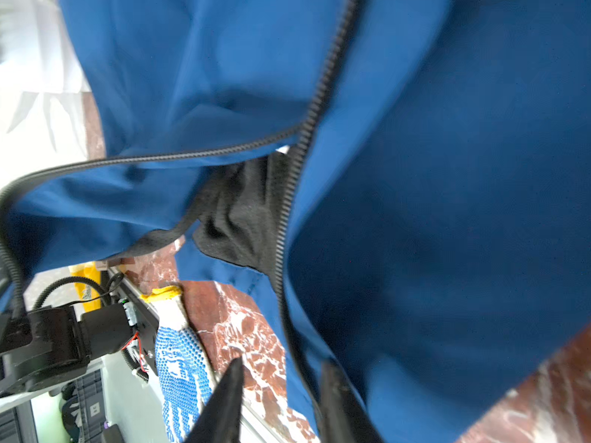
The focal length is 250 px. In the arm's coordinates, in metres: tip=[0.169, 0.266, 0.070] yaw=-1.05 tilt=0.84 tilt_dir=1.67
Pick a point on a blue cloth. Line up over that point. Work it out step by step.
Blue cloth: pixel (473, 258)
Spot straight below the gripper: (296, 355)
Offset right in the picture: about 0.049 m
Offset up in the picture: about 0.039 m
Picture right, in the arm's axes = (cos(yaw), sin(yaw)) = (cos(-1.05), sin(-1.05)) = (0.498, -0.867)
Picture up, in the arm's axes = (-sin(yaw), cos(yaw)) = (0.867, 0.498)
Move = offset right * picture right + offset up * picture up = 0.049 * (0.498, -0.867) + 0.039 * (0.867, 0.498) = (0.058, -0.023) m
New position = tip + move = (0.169, 0.266) + (0.058, -0.023) = (0.227, 0.243) m
Length of the move = sqrt(0.058^2 + (-0.023)^2) = 0.062 m
Lined up to begin with (within 0.02 m)? 0.062 >= 0.02, so no
